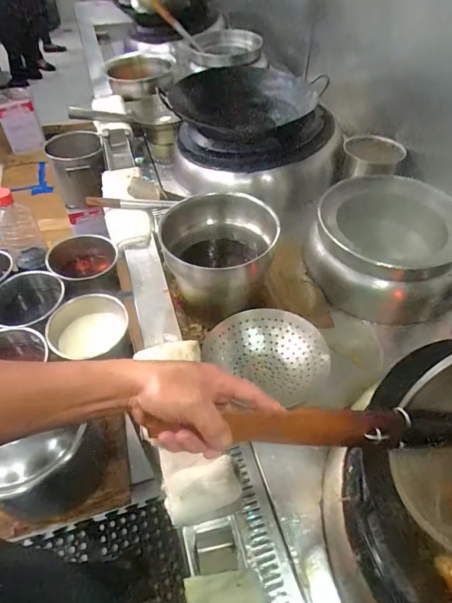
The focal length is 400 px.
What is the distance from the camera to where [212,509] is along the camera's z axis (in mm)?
570

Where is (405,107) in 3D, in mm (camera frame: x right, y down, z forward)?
(533, -578, 1191)

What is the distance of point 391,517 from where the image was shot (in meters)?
0.517

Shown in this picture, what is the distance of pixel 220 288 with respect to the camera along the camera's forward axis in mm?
781

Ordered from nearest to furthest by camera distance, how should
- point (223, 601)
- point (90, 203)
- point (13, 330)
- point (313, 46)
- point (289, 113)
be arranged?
point (223, 601), point (13, 330), point (90, 203), point (289, 113), point (313, 46)

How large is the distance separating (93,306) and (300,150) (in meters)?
0.718

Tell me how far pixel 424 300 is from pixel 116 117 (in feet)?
3.733

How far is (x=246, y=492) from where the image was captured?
674 mm

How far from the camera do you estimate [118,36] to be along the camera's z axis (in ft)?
6.702

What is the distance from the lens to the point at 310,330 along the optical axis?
781 millimetres

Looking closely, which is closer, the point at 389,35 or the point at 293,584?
the point at 293,584

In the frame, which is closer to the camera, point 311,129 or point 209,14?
point 311,129

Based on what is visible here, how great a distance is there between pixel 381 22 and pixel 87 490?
171.2 cm

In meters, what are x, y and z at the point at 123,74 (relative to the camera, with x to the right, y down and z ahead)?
(-0.417, -0.921, 1.598)

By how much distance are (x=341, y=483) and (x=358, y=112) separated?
4.371 ft

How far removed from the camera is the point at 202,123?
3.896 feet

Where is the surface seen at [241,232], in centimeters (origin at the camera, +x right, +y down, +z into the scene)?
(3.3, -15.4, 88.3)

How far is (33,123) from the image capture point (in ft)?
7.242

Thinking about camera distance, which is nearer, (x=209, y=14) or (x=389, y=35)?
(x=389, y=35)

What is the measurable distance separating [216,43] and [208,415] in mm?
1672

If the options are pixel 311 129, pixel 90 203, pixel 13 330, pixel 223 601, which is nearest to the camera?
pixel 223 601

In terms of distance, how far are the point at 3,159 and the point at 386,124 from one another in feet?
7.334

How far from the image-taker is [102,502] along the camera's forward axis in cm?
117.4
